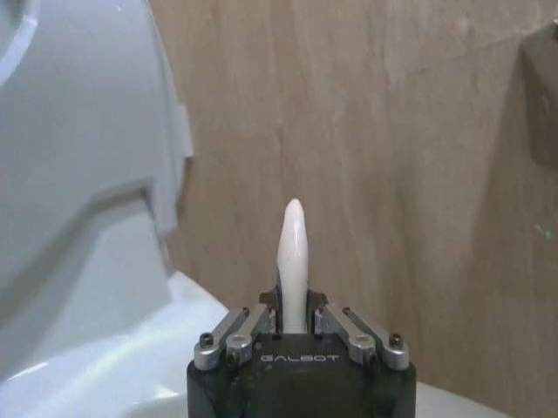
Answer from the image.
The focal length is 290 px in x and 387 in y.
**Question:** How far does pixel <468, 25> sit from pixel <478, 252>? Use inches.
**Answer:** 9.1in

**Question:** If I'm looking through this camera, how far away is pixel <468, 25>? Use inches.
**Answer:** 14.2in

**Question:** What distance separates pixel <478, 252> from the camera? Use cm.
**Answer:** 38.9cm

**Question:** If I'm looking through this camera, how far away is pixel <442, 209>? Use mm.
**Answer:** 398mm

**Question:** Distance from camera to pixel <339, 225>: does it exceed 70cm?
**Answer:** no

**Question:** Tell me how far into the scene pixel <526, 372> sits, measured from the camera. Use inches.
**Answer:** 15.3in

